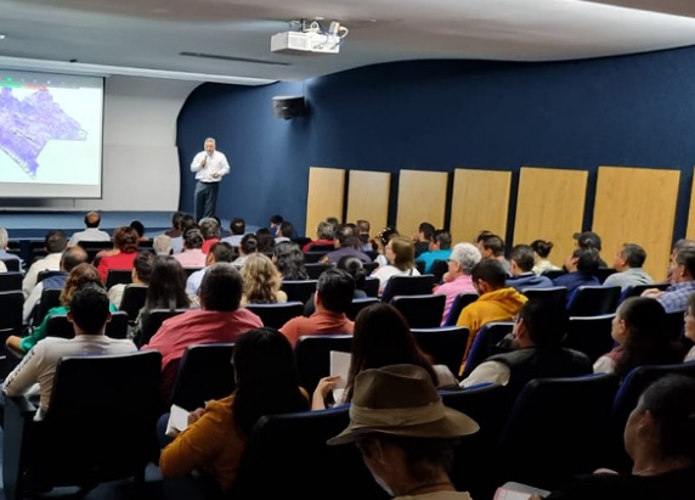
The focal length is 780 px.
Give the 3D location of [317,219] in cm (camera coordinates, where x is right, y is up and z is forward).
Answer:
(-50, 50, 1291)

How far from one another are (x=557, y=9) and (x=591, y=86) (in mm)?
2801

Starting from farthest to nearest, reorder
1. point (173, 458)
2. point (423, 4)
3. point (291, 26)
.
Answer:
point (291, 26) → point (423, 4) → point (173, 458)

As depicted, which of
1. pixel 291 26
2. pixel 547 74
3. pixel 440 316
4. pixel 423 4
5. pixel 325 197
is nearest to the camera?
pixel 440 316

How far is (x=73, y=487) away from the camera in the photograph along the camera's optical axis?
3.32m

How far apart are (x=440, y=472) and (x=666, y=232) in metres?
7.21

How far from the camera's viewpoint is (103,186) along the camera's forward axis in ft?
49.8

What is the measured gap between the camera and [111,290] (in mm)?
5080

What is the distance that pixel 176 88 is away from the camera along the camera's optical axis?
1539 centimetres

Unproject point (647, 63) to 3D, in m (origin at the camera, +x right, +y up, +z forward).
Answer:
(3.17, 1.97, 8.28)

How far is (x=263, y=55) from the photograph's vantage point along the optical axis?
34.2 ft

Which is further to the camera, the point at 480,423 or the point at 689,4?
the point at 689,4

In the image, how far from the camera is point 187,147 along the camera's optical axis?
1583 centimetres

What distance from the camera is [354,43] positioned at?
29.4ft

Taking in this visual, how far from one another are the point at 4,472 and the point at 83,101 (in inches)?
453

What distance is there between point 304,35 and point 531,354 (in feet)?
16.0

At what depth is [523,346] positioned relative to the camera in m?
3.11

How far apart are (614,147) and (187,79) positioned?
8.70 meters

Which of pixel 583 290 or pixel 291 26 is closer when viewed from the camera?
pixel 583 290

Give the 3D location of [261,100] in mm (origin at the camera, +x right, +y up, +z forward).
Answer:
(-1613, 2812, 14627)

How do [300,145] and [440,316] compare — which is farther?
[300,145]

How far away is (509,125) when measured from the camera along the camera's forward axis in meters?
9.98

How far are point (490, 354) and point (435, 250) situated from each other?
4143 mm
